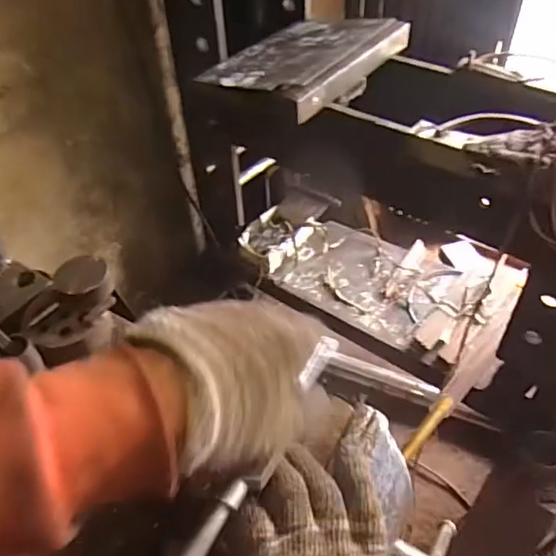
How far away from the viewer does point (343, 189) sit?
6.025ft

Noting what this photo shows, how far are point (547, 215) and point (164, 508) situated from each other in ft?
2.240

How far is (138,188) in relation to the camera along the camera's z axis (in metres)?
1.454

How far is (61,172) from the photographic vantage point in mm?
1195

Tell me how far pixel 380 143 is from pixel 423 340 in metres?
0.777

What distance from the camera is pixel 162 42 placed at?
1.279m

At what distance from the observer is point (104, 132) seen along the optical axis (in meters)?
1.278

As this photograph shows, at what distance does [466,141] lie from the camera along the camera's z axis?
884 millimetres

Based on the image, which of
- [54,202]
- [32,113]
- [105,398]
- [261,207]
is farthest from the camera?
[261,207]

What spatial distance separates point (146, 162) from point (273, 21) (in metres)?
0.496

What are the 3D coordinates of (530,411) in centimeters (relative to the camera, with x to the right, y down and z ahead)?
(58.2, 30.8, 122.2)

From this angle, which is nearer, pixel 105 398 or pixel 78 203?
pixel 105 398

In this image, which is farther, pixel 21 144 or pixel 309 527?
pixel 21 144

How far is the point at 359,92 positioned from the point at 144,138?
1.982 feet

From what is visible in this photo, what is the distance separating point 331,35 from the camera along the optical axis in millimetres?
1069

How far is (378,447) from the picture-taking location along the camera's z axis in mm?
393

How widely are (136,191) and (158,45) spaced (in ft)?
1.250

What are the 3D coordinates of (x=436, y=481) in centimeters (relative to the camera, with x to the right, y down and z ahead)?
(41.0, 52.7, 137.5)

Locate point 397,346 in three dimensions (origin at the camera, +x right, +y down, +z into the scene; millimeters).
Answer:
(291, 166, 1287)

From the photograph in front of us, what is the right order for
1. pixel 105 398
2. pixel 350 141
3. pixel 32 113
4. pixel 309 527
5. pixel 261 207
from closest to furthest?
pixel 105 398 → pixel 309 527 → pixel 32 113 → pixel 261 207 → pixel 350 141

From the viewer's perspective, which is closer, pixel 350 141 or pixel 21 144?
pixel 21 144

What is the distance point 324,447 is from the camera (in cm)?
40.2

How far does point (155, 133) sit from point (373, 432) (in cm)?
120.8
